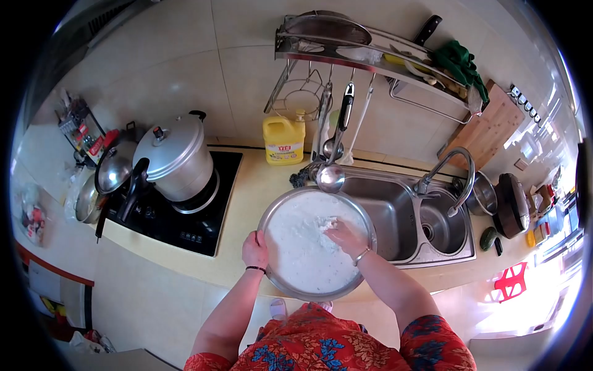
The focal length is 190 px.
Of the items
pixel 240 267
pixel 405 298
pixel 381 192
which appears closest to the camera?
pixel 405 298

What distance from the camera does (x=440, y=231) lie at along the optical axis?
81.0 cm

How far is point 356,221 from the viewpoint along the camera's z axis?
565mm

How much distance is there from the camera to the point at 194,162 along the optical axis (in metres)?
0.500

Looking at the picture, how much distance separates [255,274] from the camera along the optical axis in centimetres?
40.8

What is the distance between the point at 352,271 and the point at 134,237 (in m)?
0.857

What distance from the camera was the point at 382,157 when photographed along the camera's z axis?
79.0cm

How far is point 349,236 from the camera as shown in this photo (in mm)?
470

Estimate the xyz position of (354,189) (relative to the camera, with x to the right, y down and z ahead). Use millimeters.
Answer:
(253, 12, 871)

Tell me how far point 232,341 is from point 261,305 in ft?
3.289

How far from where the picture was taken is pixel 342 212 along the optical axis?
1.909 ft

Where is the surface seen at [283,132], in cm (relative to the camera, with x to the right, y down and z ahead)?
(-5.7, -18.4, 62.5)

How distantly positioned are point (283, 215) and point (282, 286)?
21.1cm

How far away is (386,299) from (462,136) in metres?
0.684

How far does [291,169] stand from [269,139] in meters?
0.170

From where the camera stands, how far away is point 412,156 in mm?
756

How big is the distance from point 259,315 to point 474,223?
4.665 ft

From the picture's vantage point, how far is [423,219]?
0.869 meters

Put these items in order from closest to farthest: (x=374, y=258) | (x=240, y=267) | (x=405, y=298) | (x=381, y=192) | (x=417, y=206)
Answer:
1. (x=405, y=298)
2. (x=374, y=258)
3. (x=240, y=267)
4. (x=417, y=206)
5. (x=381, y=192)

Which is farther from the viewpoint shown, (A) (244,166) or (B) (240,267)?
(A) (244,166)

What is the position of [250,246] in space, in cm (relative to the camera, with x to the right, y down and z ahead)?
(-12.8, 15.4, 46.3)

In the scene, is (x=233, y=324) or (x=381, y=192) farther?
(x=381, y=192)

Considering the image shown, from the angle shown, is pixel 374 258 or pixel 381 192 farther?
pixel 381 192
